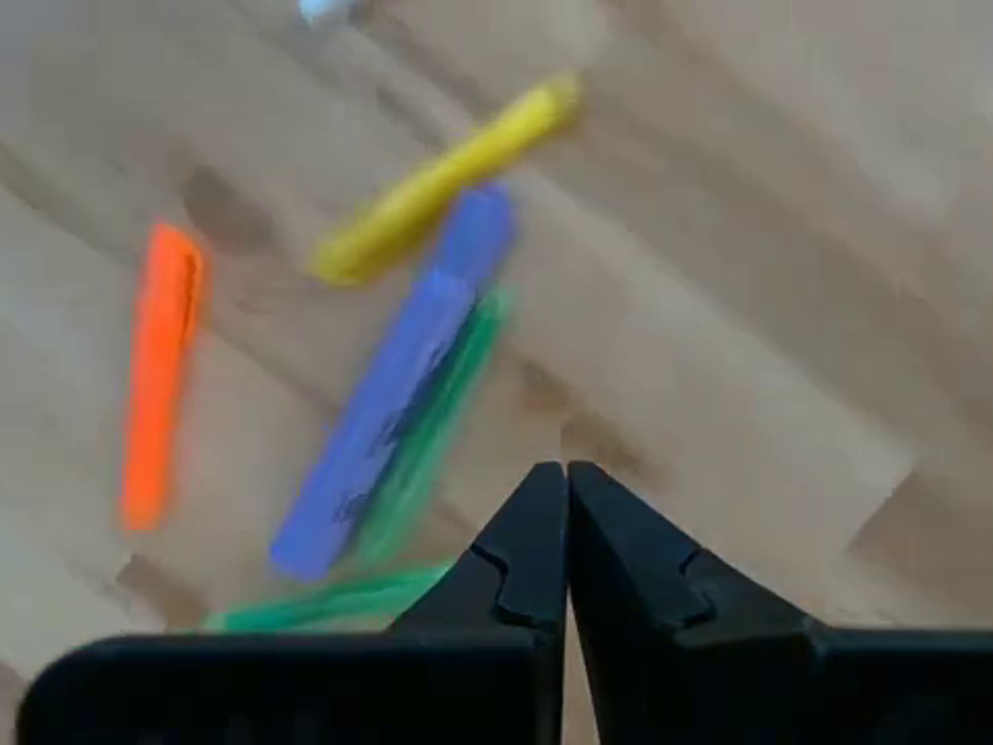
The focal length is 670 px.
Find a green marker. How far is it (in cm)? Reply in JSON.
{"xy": [435, 431], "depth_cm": 19.2}
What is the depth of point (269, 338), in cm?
19.3
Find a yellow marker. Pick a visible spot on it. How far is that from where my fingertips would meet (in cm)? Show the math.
Where the fingertips would meet: at (571, 488), depth ~ 10.9 cm
Yellow marker: at (449, 176), depth ~ 18.5 cm
Forward = object depth - fingertip depth = 18.5 - 10.9 = 7.6 cm
Right of the fingertips ~ -2.6 cm
Down from the fingertips ~ -7.3 cm
Total distance = sqrt(forward**2 + right**2 + down**2) = sqrt(7.6**2 + (-2.6)**2 + (-7.3)**2) = 10.9 cm
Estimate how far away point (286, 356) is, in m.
0.193
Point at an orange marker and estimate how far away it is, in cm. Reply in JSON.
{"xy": [156, 373], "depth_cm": 18.9}
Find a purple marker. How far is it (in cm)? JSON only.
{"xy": [392, 394], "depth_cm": 18.5}
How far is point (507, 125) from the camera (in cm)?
18.4
